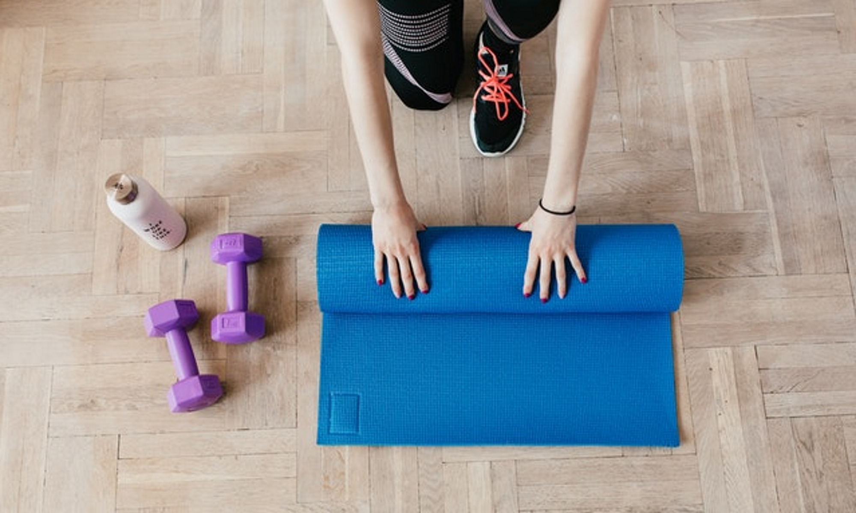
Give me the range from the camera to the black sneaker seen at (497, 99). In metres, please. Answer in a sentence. The z-distance from the camera to the black sneaker seen at (497, 99) is 1.877 m.
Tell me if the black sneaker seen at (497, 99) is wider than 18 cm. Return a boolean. false
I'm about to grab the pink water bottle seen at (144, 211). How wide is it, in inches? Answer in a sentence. The real width of the pink water bottle seen at (144, 211) is roughly 2.9 in.
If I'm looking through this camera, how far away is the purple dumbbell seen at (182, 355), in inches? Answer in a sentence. In camera coordinates, the purple dumbbell seen at (182, 355) has a depth of 70.2 in.
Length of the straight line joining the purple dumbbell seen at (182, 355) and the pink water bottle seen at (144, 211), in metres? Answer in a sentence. Going straight from the purple dumbbell seen at (182, 355) to the pink water bottle seen at (144, 211) covers 0.247 m.
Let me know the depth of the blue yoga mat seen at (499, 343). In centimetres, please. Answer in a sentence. Looking through the camera, the blue yoga mat seen at (499, 343) is about 179.9 cm away.
